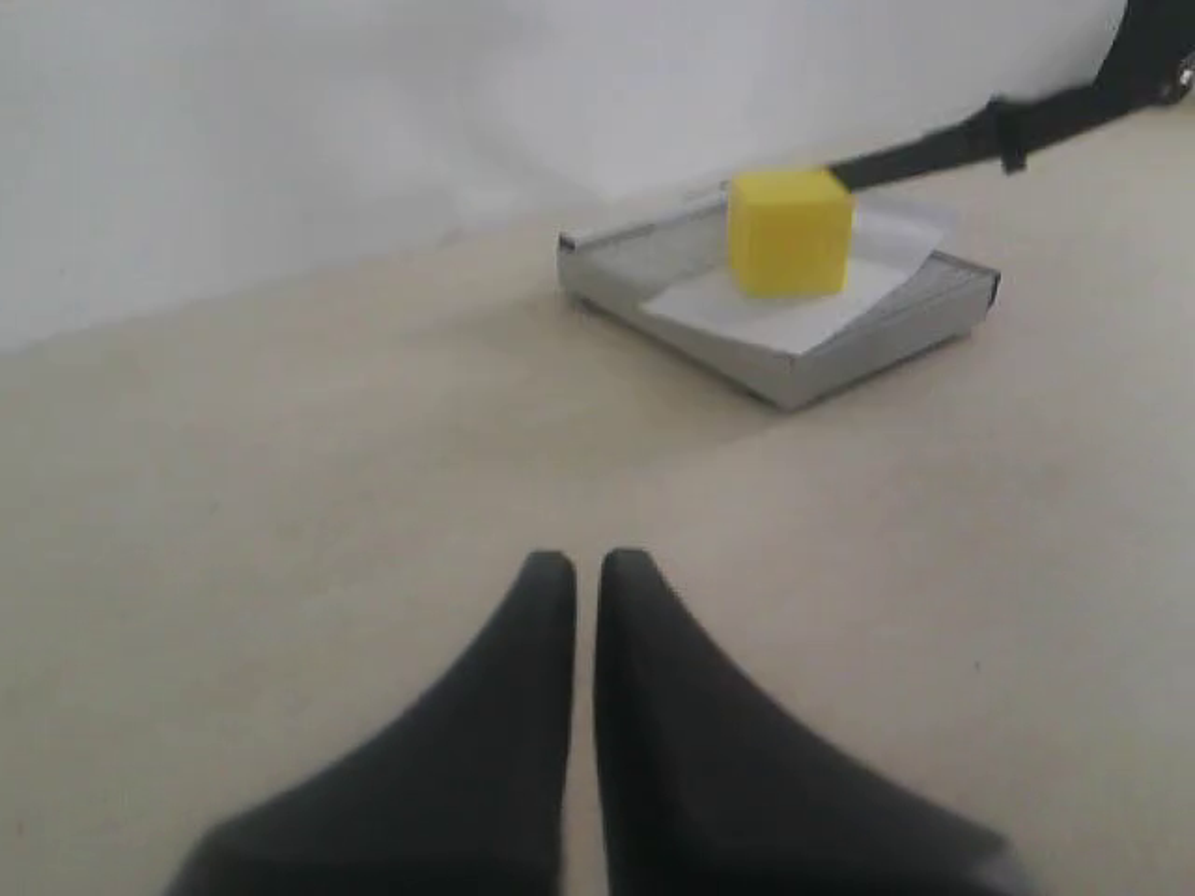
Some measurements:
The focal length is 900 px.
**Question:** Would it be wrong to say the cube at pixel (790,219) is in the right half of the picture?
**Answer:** no

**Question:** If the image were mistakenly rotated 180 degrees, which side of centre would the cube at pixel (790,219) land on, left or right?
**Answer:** left

